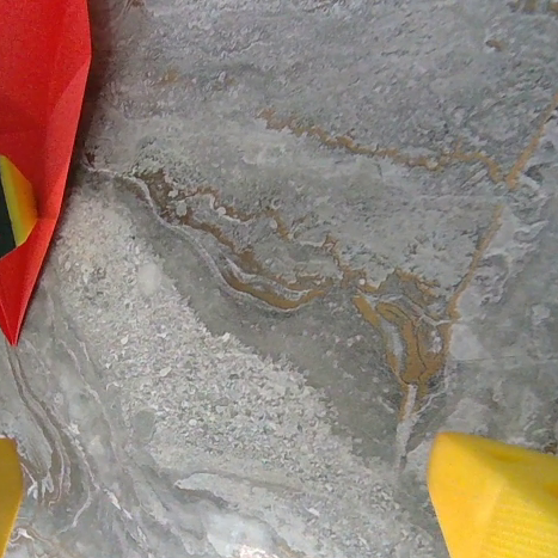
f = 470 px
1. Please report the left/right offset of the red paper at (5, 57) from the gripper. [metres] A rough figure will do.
Left 0.10 metres
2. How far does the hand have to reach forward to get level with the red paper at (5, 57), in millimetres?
160 millimetres
